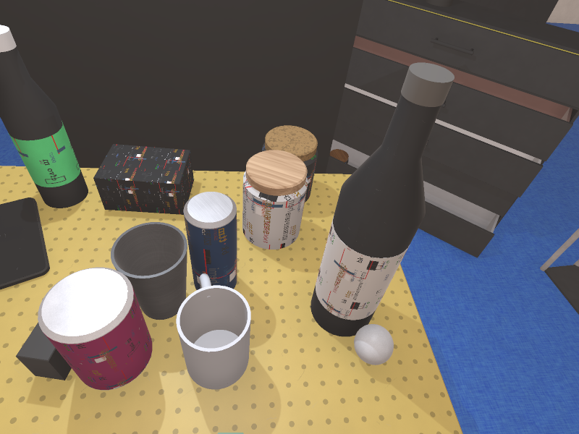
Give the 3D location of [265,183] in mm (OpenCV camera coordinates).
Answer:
(-28, -40, 430)

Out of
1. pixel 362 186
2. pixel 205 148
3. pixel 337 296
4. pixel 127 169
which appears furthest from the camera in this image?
pixel 205 148

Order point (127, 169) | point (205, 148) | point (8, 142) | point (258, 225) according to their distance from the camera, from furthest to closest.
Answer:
point (8, 142)
point (205, 148)
point (127, 169)
point (258, 225)

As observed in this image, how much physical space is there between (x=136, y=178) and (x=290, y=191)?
21.8cm

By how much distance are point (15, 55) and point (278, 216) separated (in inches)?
13.34

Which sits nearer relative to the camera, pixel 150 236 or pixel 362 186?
pixel 362 186

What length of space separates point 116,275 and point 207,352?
107 mm

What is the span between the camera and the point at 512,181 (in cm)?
116.9

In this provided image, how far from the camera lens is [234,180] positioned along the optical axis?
605 mm

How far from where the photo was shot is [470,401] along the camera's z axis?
3.262ft

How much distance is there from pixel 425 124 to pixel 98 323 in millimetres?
295

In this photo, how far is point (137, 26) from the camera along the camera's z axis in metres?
0.716

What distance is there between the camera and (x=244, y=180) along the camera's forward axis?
0.457 m

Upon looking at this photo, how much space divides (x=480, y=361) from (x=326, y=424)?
3.003 ft

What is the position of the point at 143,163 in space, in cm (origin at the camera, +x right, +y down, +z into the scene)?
(-20.7, -7.5, 51.7)

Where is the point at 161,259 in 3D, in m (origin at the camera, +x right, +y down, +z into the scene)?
(-0.149, 0.049, 0.426)

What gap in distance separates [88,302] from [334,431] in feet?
0.851

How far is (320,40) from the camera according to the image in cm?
76.6

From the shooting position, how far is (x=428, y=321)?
115.4cm

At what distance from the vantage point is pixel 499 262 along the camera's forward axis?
1.362 m

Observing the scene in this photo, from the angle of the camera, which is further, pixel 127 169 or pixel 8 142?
pixel 8 142

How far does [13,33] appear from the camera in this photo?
70.6 cm

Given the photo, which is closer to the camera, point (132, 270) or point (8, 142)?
point (132, 270)
